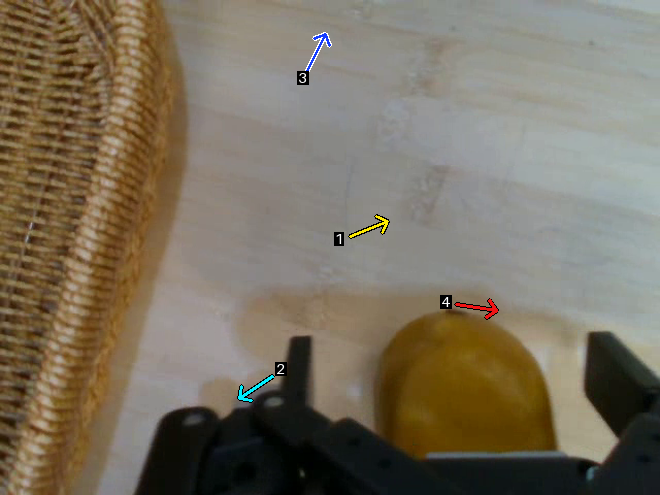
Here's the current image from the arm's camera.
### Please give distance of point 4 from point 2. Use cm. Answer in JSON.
{"result_cm": 10.1}

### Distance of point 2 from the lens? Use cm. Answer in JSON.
{"result_cm": 23.5}

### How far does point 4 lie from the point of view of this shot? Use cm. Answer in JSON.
{"result_cm": 22.6}

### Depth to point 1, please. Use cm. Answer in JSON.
{"result_cm": 23.5}

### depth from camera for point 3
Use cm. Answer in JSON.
{"result_cm": 25.1}

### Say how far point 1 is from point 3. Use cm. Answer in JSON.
{"result_cm": 8.1}

